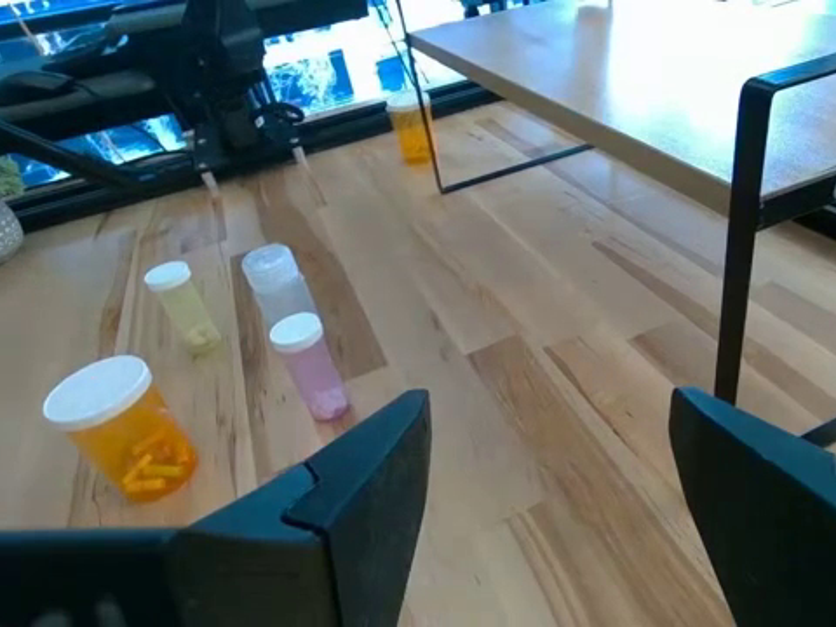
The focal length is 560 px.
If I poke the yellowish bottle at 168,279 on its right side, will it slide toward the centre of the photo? no
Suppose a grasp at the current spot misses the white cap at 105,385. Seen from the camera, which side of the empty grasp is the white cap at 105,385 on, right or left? left
